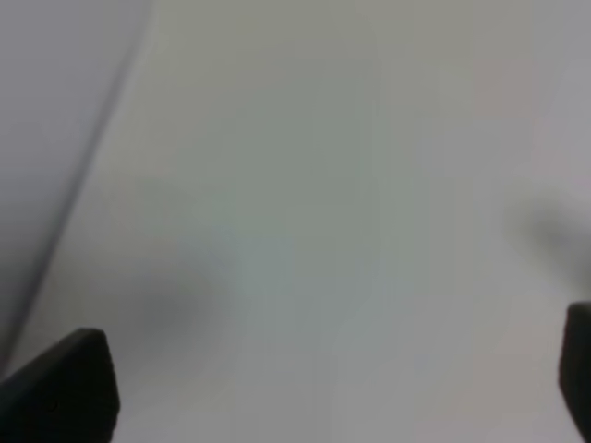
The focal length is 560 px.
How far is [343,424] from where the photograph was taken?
1.084 ft

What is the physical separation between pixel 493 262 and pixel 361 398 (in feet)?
0.41

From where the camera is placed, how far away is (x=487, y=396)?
1.094 ft

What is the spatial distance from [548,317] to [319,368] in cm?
14.7

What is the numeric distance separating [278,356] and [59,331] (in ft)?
0.47

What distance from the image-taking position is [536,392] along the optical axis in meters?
0.33

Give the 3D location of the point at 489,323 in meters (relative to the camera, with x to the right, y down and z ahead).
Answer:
(0.122, 0.066, 0.355)

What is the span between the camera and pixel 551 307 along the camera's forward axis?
1.172ft

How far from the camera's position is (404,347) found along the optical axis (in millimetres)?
350

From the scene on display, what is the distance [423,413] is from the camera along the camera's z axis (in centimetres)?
33.1

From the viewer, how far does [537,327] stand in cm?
35.2

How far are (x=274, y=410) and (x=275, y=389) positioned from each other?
0.040 feet

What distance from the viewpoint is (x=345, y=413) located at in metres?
0.33

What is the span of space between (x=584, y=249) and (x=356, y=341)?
0.16 metres

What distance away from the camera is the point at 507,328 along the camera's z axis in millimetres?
353

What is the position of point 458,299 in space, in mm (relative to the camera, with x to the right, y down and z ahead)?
(106, 53, 363)

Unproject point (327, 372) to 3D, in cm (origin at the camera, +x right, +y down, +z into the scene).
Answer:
(2.0, 9.5, 34.6)

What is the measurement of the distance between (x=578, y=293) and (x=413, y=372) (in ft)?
0.39
